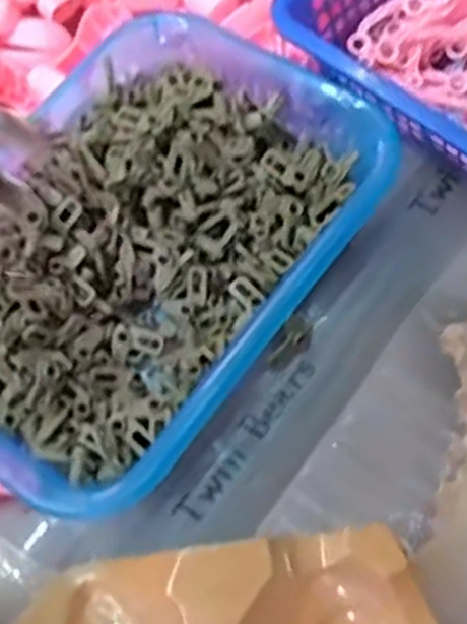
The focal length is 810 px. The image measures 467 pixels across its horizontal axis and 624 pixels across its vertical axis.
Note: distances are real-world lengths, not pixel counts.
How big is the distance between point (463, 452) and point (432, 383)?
0.039 meters

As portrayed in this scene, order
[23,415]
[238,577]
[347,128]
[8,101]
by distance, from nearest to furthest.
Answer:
[238,577] < [23,415] < [347,128] < [8,101]

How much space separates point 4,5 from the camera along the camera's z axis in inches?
20.76

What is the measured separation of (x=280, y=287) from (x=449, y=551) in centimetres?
15.4

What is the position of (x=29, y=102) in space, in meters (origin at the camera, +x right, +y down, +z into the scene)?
(-0.121, -0.124, 0.516)

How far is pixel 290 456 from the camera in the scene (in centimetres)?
40.6

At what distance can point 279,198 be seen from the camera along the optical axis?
0.435 meters

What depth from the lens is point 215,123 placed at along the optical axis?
1.427 feet

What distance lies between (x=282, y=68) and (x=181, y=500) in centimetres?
23.3

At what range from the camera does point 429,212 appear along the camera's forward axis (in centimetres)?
45.9

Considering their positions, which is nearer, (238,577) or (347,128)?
(238,577)

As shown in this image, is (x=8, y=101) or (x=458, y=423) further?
(x=8, y=101)

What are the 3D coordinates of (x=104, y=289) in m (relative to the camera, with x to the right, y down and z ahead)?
(-0.068, -0.011, 0.441)

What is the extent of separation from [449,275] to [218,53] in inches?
6.82

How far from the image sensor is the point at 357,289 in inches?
17.40

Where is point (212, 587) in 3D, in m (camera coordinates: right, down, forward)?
(-0.009, 0.114, 0.326)

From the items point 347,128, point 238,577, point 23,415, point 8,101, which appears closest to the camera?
point 238,577

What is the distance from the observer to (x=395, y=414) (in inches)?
15.82

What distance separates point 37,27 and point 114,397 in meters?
0.250

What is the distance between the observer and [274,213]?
435 mm

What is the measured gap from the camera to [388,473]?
391 mm

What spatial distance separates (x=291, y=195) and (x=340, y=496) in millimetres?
159

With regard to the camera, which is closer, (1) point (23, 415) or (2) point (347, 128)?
(1) point (23, 415)
